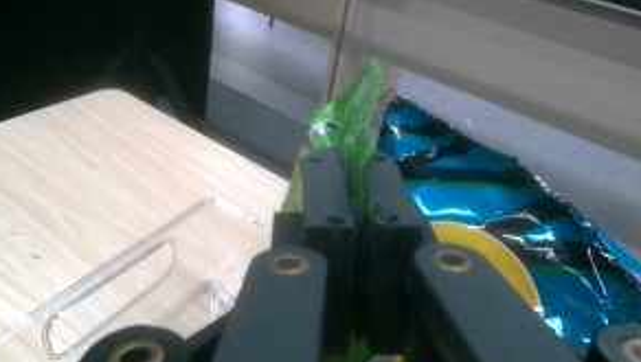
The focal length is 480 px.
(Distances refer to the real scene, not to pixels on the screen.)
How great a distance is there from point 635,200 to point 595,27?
842mm

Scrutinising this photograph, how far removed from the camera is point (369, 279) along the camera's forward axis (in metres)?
0.081

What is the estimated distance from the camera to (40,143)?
0.438 metres

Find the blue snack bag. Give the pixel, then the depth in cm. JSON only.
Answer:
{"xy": [503, 209], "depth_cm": 15.2}

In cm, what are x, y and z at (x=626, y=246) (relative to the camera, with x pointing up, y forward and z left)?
(-20.6, 155.0, -96.2)

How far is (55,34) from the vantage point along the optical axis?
1.210 metres

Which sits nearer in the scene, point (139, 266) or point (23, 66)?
point (139, 266)

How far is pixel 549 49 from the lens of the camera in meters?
1.305

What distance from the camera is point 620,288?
12.8 centimetres

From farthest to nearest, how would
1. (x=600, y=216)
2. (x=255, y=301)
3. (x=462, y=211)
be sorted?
1. (x=600, y=216)
2. (x=462, y=211)
3. (x=255, y=301)

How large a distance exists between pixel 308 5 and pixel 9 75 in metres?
0.946

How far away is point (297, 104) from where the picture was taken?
1.942 meters

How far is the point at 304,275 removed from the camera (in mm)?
67

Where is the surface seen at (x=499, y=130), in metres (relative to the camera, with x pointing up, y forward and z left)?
(0.215, 2.035, -0.751)

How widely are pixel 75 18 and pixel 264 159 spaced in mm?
698

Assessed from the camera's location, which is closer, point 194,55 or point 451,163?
point 451,163

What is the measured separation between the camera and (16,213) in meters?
0.366
